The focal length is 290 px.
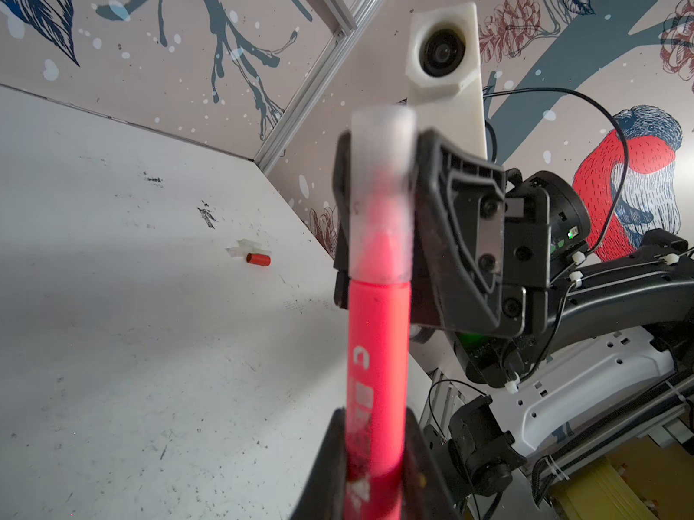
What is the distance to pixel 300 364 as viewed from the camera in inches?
16.94

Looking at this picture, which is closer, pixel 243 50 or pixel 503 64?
pixel 503 64

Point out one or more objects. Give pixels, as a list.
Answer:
- translucent cap (380, 180)

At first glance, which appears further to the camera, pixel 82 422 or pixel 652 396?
pixel 652 396

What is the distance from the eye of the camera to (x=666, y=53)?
46.4cm

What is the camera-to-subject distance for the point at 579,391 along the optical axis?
31.3 centimetres

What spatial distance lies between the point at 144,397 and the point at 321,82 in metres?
0.762

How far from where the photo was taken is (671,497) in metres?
0.502

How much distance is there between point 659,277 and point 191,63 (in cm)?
78.0

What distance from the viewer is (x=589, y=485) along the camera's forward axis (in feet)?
1.851

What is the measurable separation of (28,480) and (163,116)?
0.613m

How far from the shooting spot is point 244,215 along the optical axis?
60.7cm

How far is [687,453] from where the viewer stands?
0.495 metres

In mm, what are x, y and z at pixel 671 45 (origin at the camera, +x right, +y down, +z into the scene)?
(574, -354, 460)

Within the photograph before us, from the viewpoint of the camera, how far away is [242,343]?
15.33 inches

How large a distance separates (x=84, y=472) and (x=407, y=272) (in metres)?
0.290

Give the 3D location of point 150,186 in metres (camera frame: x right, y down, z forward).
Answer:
(-0.299, -0.106, 0.477)
